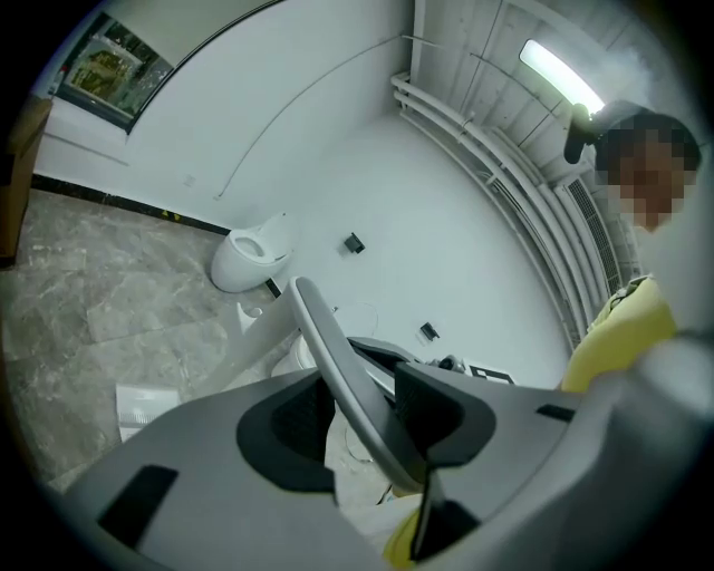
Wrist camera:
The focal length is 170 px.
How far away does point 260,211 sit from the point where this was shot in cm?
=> Close to 176 cm.
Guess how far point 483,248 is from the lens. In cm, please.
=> Around 147 cm.
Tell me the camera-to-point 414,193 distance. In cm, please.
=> It's 154 cm away.
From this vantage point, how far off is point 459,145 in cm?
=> The camera is 143 cm from point 459,145.
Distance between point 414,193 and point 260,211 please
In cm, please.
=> About 176 cm apart.
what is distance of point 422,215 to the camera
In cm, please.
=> About 154 cm from the camera.
